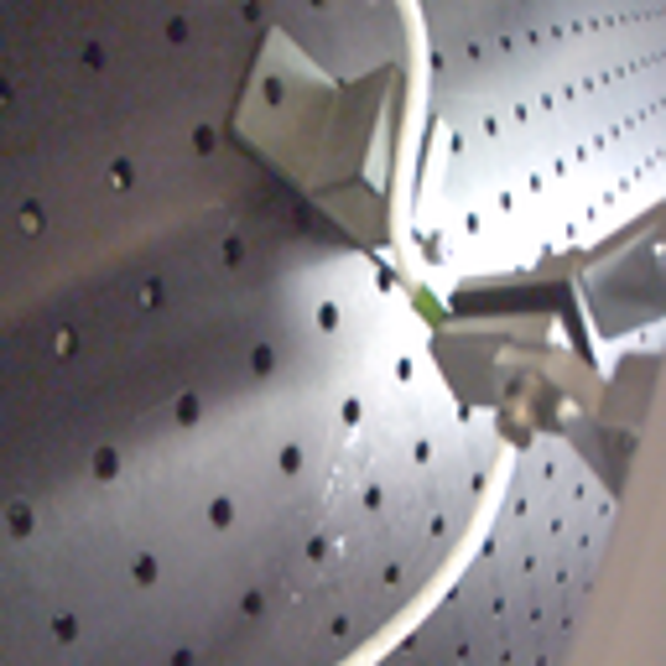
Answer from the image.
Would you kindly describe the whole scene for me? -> The view shows a metallic-looking surface covered in rows of small dark holes, brightly lit towards the upper right. An angular bent bracket sits near the top, and a cluster of metal parts is on the right. A pale cable curves through the scene, passing by those parts.
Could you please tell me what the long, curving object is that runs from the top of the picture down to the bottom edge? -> A cable
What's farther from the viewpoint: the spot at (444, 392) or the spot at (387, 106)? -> the spot at (444, 392)
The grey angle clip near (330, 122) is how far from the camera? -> around 16.1cm
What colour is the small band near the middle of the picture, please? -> Green
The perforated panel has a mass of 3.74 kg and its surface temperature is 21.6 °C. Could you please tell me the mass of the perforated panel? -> The perforated panel has a mass of 3.74 kg.
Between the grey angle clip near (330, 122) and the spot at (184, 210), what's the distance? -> around 4.9cm
